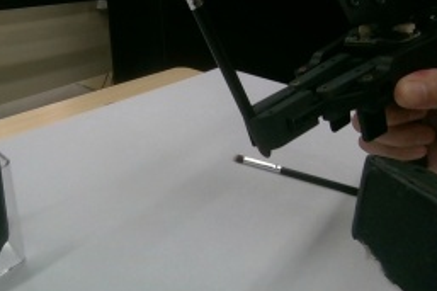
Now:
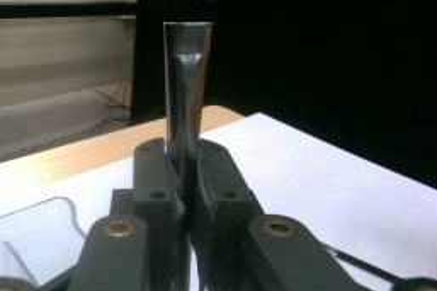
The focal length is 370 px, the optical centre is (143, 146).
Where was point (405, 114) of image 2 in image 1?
hidden
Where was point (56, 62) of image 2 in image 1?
[37, 58]
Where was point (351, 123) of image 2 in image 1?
hidden
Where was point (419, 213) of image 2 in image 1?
hidden
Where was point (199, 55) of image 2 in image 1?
moved
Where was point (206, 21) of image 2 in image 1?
moved
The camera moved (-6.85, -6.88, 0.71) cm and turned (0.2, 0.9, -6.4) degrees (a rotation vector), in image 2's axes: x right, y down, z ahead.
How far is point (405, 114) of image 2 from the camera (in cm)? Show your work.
In image 1: hidden, so can't triangulate
Depth ~ 96.8 cm
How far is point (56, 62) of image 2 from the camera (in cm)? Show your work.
In image 1: (37, 58)
Lens distortion: small
Without the rotation = (37, 58) rotated by (-0.2, -0.9, 6.4) degrees = (41, 47)
Shift in x = 41 - 56 = -15 px
Pixels from centre = 41 - 143 = -102 px
Depth = (focal length * move right - pixels from centre * move ahead) / shift = (370 * (-6.85) - (-102) * 0.71) / (-15) = (-2534.5 - (-72.42)) / (-15) = -2462.08 / (-15) = 164.1 cm
